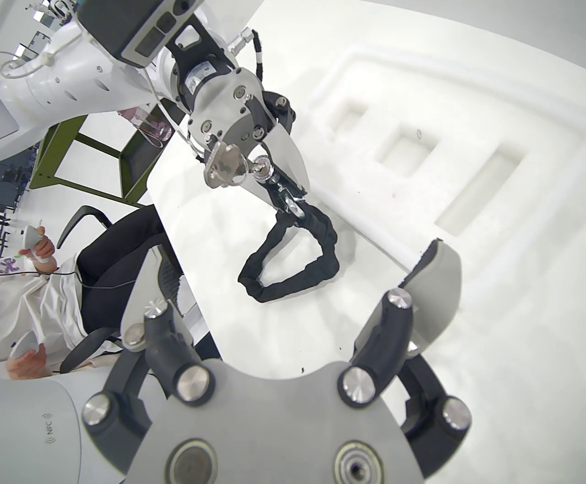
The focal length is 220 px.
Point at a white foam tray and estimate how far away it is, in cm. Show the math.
Pixel: (418, 148)
Opposite edges: (369, 238), (494, 75)
Span in pixels = sqrt((494 - 369)^2 + (238 - 75)^2) = 205 px
True span ≈ 21.1 cm
Distance = focal length * true span / span in pixels = 220 * 21.1 / 205 = 22.6 cm
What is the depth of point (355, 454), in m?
0.045
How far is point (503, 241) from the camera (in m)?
0.176
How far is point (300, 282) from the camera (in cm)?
29.7
